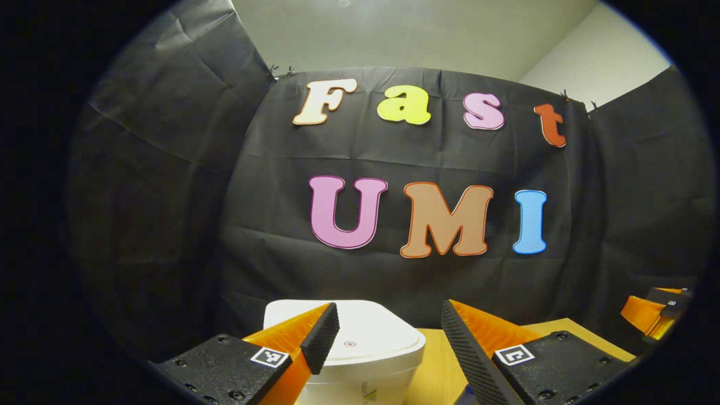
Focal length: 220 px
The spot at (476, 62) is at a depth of 1.332 m.
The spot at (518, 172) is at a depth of 0.663 m.
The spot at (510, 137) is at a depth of 0.689 m.
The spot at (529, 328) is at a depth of 0.488 m.
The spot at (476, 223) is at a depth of 0.670 m.
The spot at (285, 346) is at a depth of 0.088 m.
